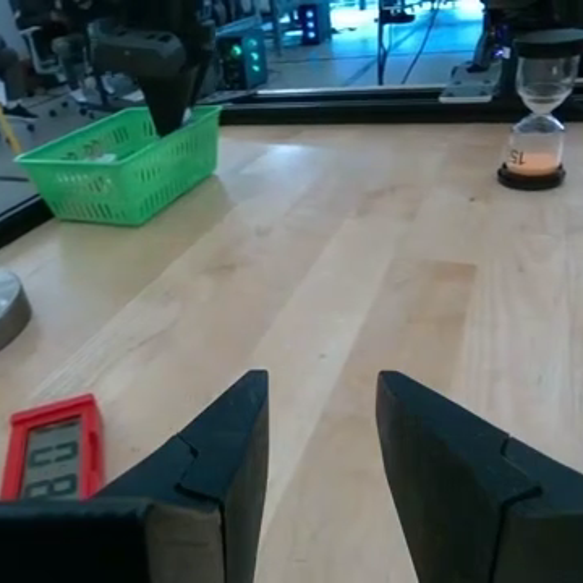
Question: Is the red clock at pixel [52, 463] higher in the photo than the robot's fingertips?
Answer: No.

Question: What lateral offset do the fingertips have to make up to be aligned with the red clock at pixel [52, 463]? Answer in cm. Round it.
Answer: 9 centimetres to the left.

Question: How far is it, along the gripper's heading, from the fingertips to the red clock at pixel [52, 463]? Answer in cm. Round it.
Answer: Roughly 7 centimetres.

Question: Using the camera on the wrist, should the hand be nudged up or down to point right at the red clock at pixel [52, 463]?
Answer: Down.

